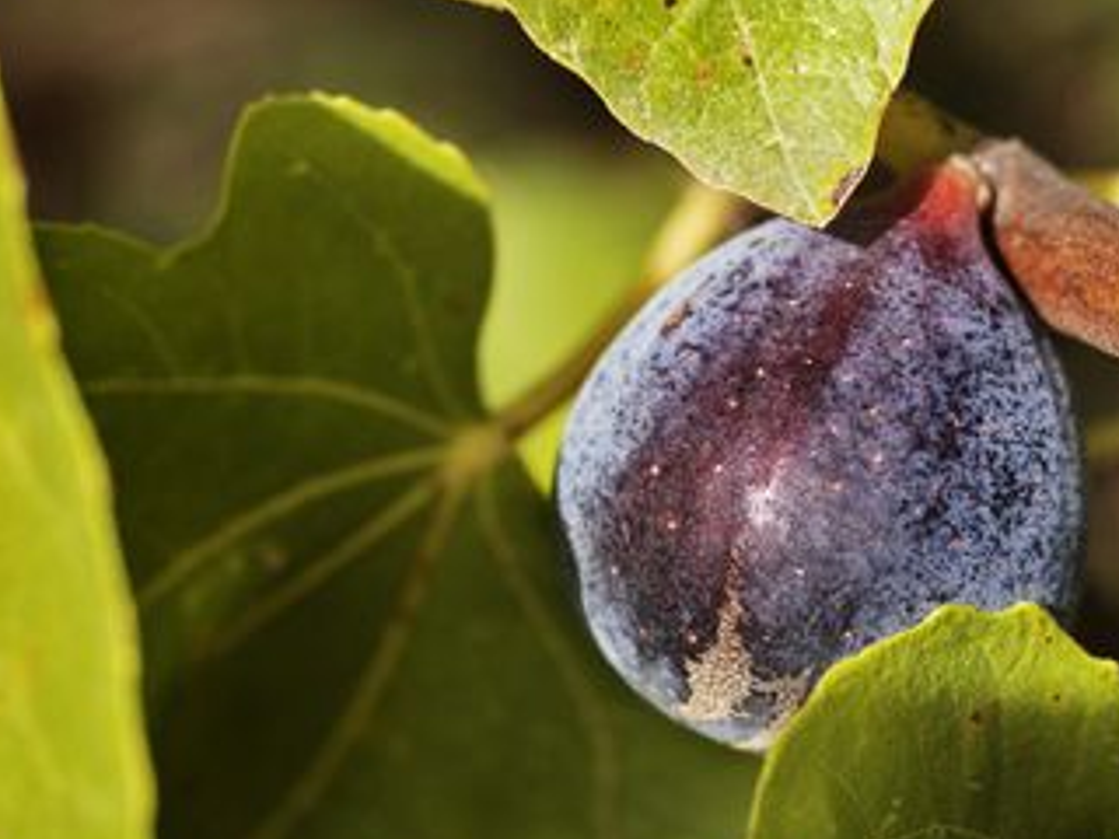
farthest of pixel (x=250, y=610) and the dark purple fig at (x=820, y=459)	pixel (x=250, y=610)
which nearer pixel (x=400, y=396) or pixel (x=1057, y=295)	pixel (x=1057, y=295)
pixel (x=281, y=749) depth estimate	40.6cm
